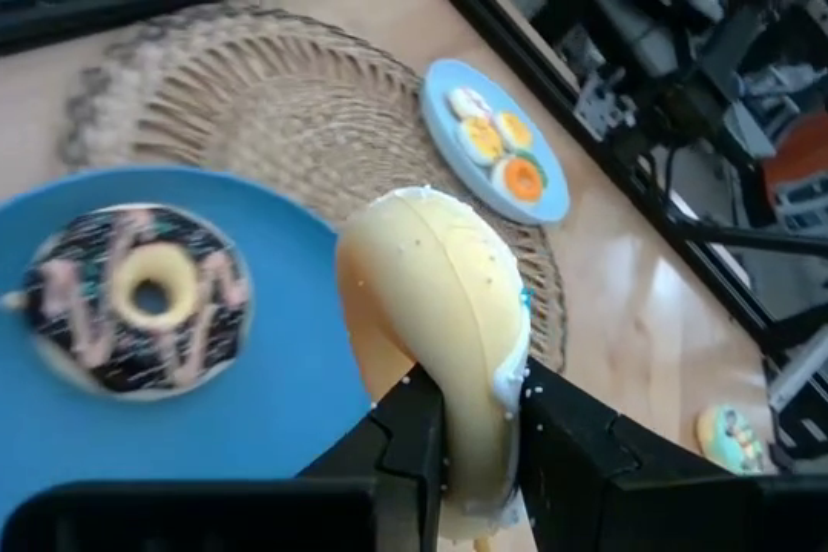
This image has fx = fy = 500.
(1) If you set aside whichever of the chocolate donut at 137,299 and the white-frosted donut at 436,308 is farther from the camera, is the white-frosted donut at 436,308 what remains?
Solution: Yes.
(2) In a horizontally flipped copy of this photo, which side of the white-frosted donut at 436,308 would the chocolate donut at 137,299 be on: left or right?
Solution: Right.
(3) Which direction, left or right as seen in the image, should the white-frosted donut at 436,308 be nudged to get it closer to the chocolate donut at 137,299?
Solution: Left.
